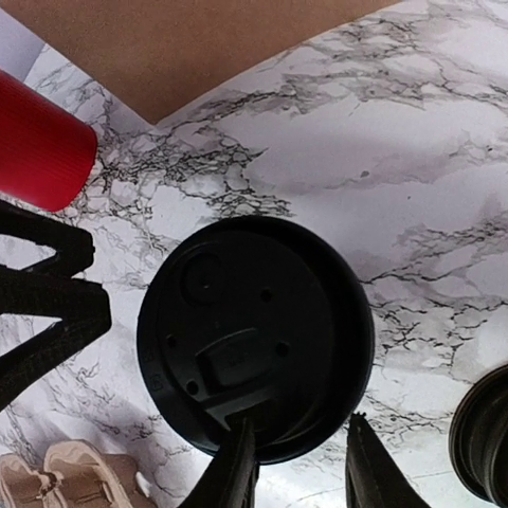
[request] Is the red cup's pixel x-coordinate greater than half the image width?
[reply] No.
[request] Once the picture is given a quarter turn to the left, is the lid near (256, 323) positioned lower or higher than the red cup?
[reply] Higher.
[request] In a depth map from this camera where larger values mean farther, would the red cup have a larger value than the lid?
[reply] Yes.
